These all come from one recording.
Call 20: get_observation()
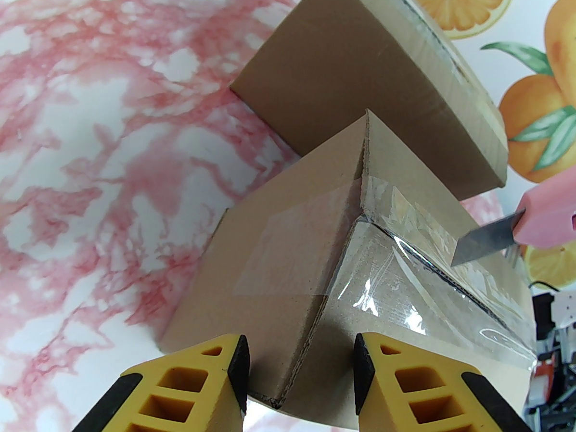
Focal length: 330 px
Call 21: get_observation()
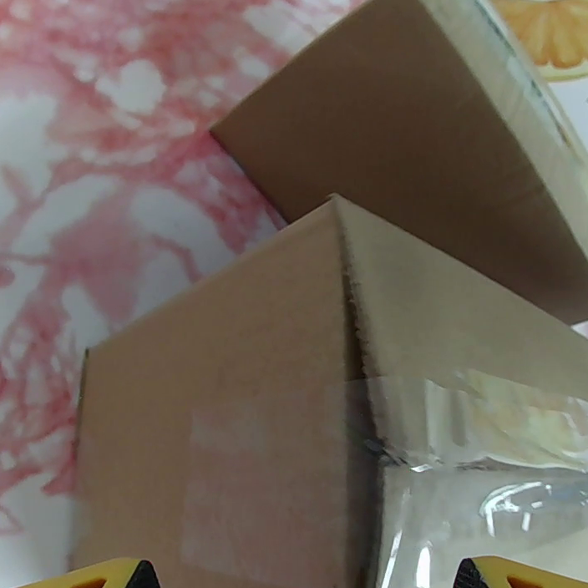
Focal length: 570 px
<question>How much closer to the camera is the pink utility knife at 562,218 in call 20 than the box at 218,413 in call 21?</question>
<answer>9.9cm</answer>
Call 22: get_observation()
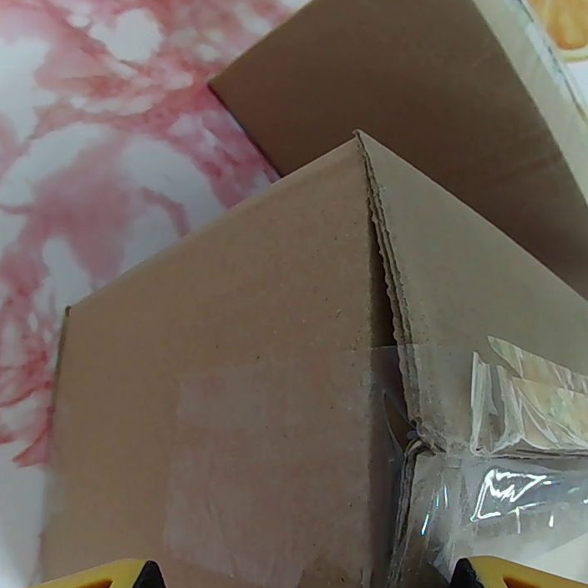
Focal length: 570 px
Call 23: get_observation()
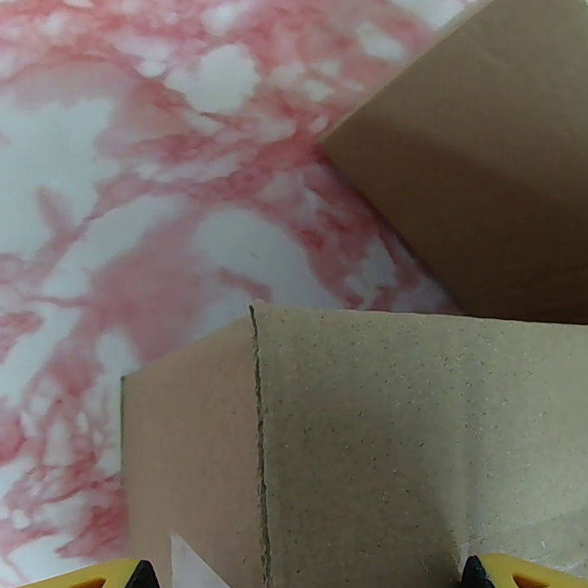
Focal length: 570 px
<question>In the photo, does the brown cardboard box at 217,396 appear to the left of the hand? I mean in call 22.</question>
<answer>yes</answer>
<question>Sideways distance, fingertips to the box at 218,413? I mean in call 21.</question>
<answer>left by 1.6cm</answer>
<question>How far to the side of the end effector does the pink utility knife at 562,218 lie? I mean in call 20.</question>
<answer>right by 6.3cm</answer>
